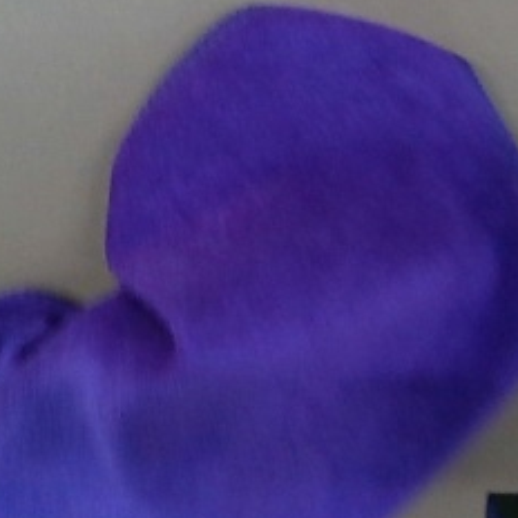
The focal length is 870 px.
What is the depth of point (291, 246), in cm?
24.5
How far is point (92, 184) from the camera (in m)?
0.270
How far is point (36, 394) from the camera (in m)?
0.241
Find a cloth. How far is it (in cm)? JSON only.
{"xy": [184, 449], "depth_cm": 24.4}
